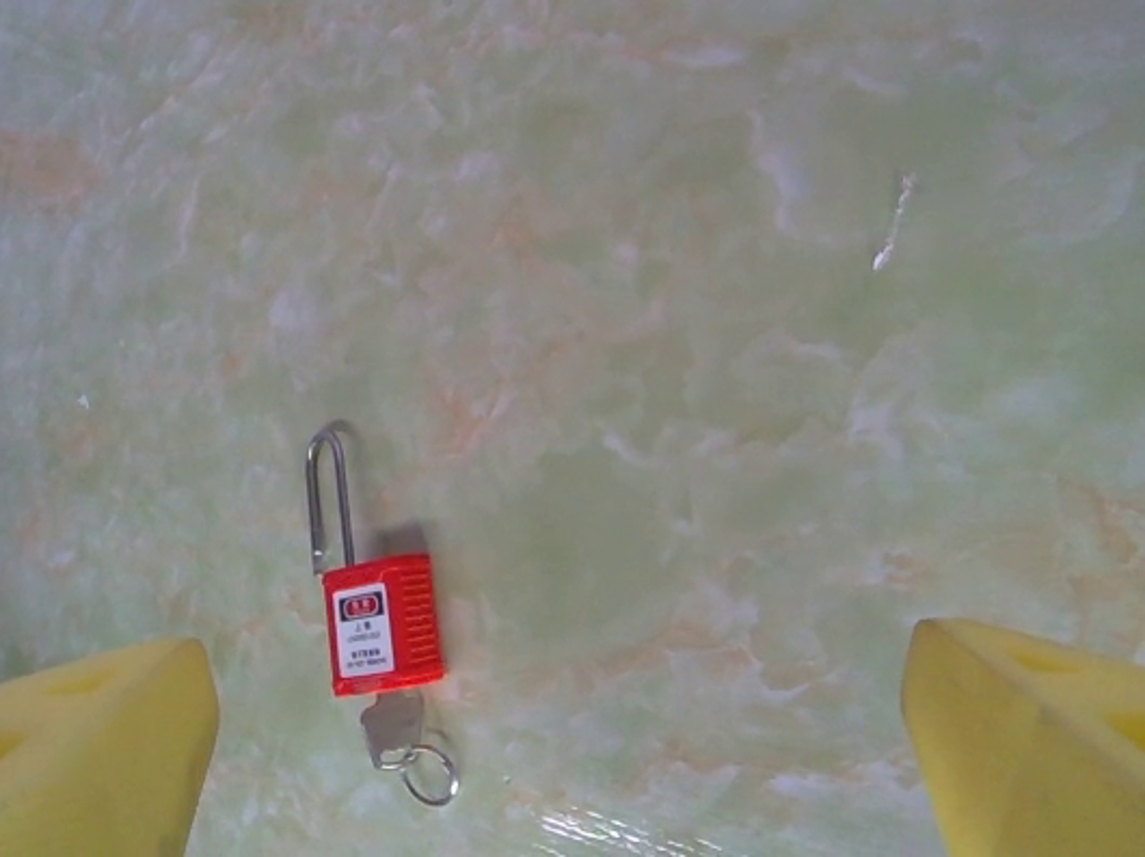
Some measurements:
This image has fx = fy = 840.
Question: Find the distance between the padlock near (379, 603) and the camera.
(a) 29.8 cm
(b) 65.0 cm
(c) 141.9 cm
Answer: (a)

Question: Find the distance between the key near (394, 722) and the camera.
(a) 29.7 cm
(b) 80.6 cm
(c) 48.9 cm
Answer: (a)

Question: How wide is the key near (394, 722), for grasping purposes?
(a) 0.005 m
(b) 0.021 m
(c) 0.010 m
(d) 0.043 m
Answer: (b)

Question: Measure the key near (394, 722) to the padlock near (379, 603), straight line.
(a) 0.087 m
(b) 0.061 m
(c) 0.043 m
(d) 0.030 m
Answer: (c)

